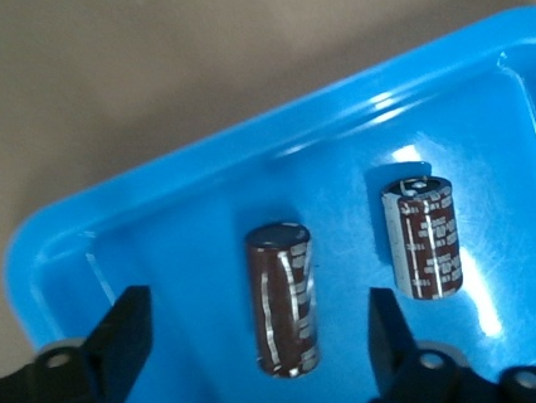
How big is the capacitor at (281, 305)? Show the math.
True size ≈ 6.4 cm
Opposite edges: (276, 224), (287, 376)
Size in the image = √((287 − 276)² + (376 − 224)²) = 152 px
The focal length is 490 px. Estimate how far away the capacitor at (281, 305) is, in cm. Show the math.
Distance from the camera = focal length × true size / size in the image = 490 × 6.4 / 152 = 20.6 cm
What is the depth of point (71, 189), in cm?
22.3
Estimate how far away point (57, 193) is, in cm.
22.3
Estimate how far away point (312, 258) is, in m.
0.209
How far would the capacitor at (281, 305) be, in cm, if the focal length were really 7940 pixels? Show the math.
Distance from the camera = focal length × true size / size in the image = 7940 × 6.4 / 152 = 334.3 cm
